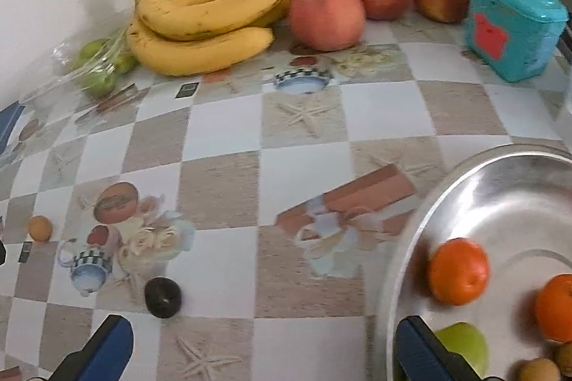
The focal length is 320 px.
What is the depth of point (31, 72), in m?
0.424
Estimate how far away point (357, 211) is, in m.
0.199
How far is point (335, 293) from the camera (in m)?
0.183
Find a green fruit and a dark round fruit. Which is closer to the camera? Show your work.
Green fruit: at (462, 338), depth ≈ 12.7 cm
Dark round fruit: at (163, 294), depth ≈ 19.2 cm
Compare the depths: 12.7 < 19.2
Closer to the camera: green fruit
